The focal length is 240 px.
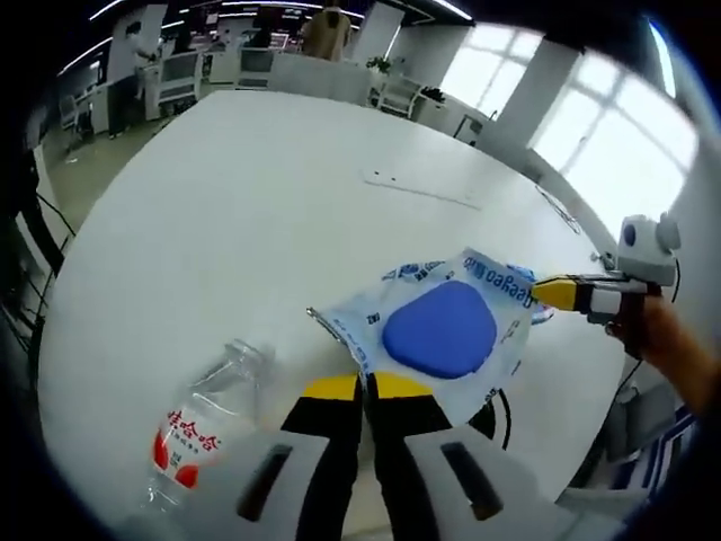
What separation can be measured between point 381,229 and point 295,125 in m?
0.361

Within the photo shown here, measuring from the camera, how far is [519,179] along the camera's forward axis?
102.4 centimetres

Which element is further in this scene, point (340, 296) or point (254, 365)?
point (340, 296)

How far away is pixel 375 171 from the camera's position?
1.355 feet

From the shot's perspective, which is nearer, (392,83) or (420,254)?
(420,254)

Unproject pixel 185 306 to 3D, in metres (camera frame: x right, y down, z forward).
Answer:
(-0.159, 0.033, 0.162)

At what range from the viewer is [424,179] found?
1.534ft

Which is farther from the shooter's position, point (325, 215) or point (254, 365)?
point (325, 215)

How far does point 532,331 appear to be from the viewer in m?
0.293

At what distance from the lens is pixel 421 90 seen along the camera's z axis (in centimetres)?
251.9

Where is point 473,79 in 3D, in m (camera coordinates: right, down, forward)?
(1.703, -3.012, 2.589)

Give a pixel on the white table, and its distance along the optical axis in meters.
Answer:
(225, 203), 0.248 meters

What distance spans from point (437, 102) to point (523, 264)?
3.236 metres

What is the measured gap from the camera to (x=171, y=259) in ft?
0.588

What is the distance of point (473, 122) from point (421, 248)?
298.5cm

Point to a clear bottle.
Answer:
[203,423]

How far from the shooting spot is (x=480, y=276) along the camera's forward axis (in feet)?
0.737

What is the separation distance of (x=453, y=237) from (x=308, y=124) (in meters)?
0.424

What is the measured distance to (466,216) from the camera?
0.431 m
